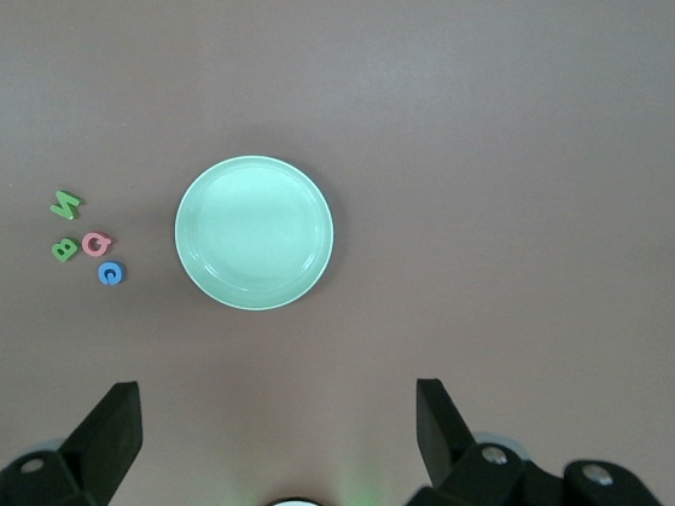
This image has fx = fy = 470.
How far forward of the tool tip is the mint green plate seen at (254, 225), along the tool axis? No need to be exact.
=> Around 45 cm forward.
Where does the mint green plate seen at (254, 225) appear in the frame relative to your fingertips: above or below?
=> In the frame, the mint green plate seen at (254, 225) is above the fingertips.
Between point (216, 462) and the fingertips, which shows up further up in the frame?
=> The fingertips are further up in the frame.
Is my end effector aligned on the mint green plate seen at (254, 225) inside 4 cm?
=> no
